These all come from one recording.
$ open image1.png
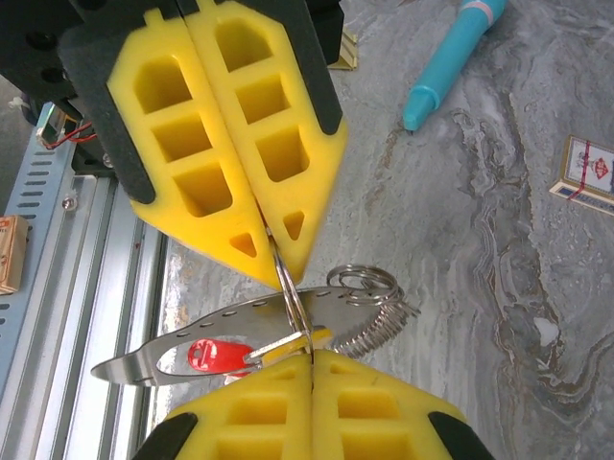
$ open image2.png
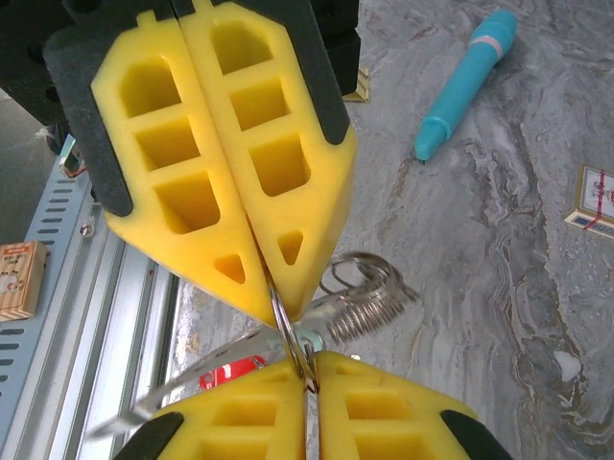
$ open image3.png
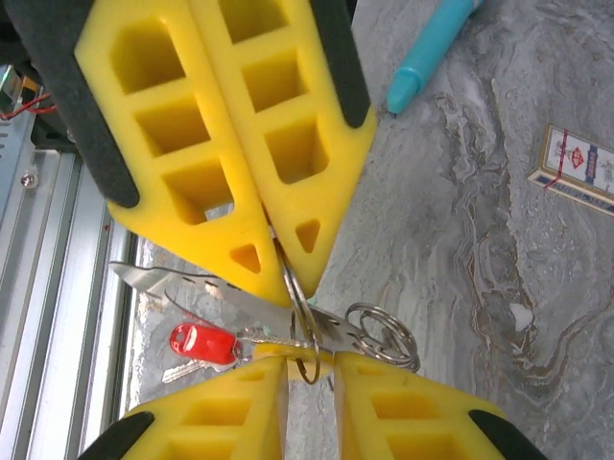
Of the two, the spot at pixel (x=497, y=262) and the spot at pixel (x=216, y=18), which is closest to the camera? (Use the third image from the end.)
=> the spot at pixel (x=216, y=18)
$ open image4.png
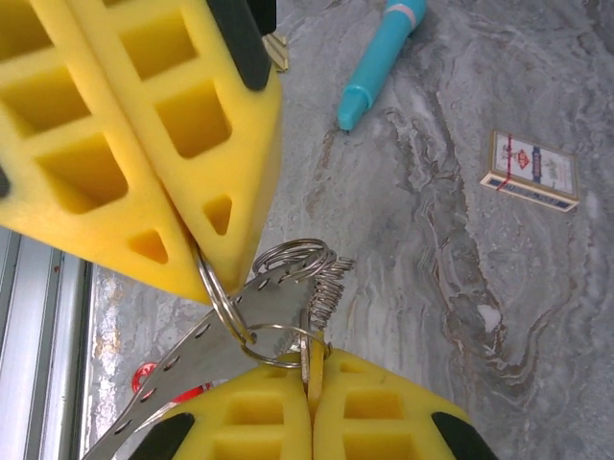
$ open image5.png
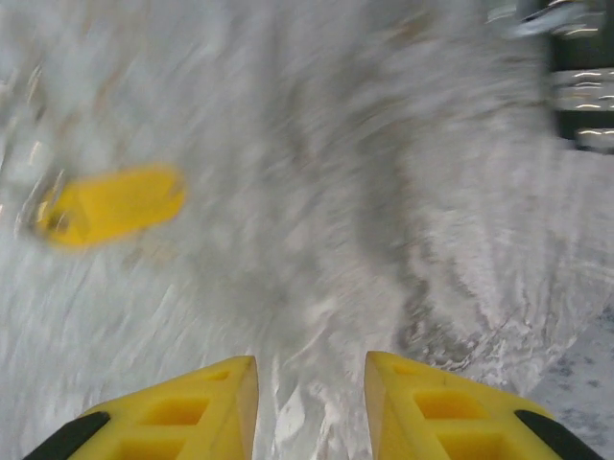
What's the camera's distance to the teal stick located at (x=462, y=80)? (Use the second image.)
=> 38.6 centimetres
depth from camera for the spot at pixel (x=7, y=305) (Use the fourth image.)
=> 25.2 centimetres
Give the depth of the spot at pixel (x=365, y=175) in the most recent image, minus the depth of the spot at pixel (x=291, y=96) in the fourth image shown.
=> -18.7 centimetres
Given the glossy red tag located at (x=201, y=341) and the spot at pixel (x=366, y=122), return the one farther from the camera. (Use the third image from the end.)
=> the glossy red tag located at (x=201, y=341)
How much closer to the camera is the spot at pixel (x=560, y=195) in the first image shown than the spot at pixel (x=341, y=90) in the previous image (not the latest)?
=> 5.4 centimetres
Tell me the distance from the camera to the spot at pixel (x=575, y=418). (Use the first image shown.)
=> 25.8 centimetres
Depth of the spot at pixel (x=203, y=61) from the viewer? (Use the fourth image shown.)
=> 6.0 centimetres
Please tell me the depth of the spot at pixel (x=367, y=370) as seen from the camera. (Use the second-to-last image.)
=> 7.9 centimetres
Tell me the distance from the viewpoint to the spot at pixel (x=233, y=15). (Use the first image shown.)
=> 7.9 centimetres
